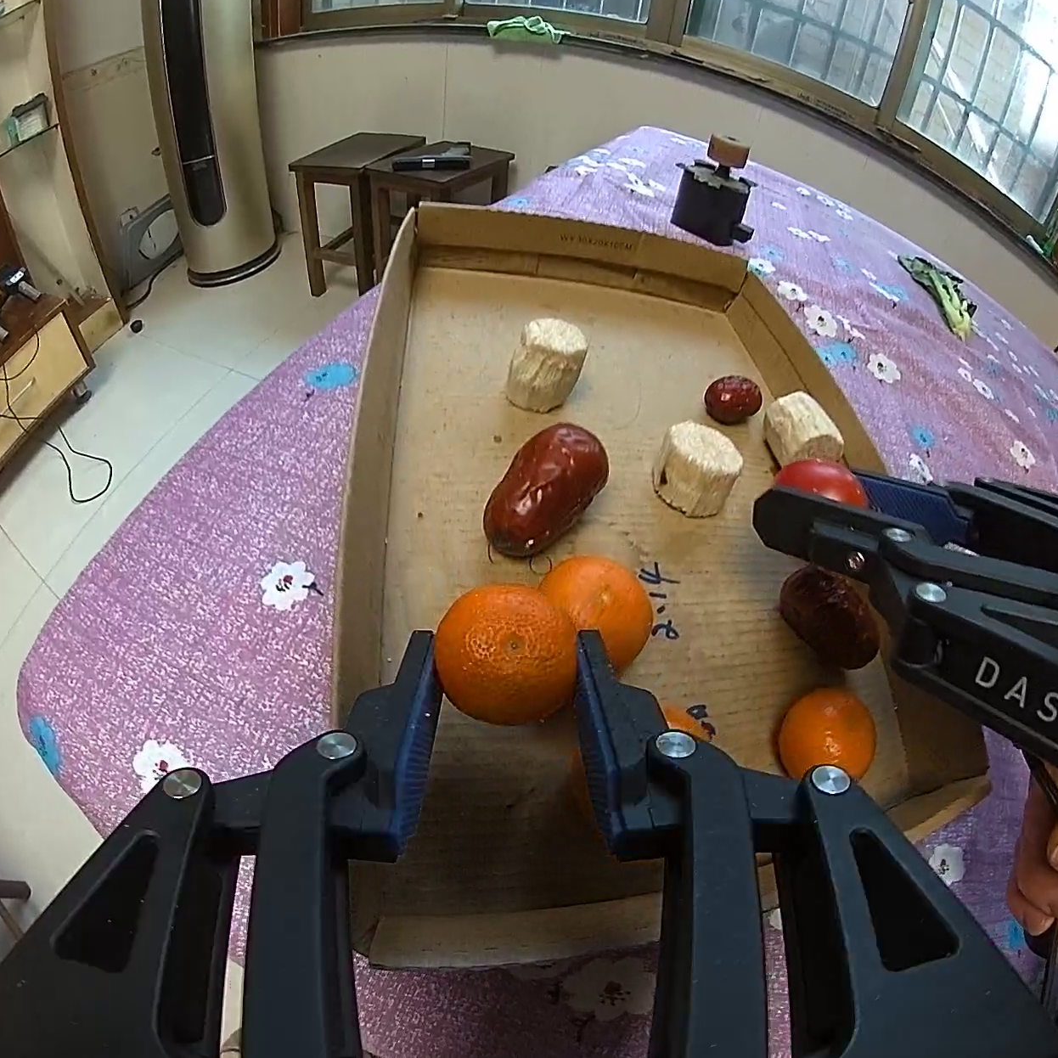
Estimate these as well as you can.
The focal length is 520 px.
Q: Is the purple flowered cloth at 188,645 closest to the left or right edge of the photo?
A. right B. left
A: B
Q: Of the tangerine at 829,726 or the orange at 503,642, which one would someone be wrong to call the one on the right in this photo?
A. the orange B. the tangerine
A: A
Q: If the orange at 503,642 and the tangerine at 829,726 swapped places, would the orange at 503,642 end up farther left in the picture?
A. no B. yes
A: A
